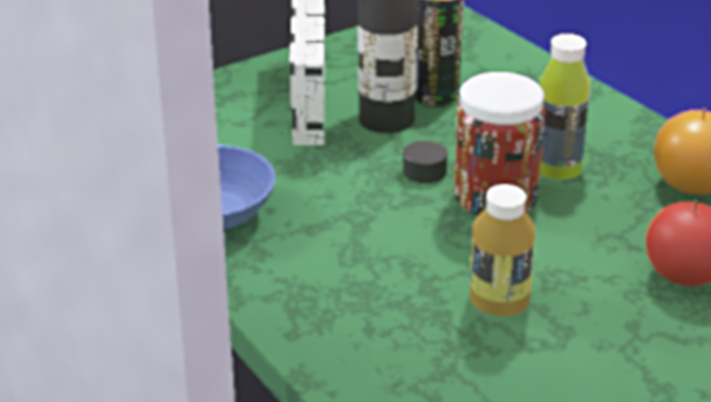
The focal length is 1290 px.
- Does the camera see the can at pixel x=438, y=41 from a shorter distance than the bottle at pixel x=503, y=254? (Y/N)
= N.
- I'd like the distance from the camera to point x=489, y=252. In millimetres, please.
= 1074
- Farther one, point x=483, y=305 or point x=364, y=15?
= point x=364, y=15
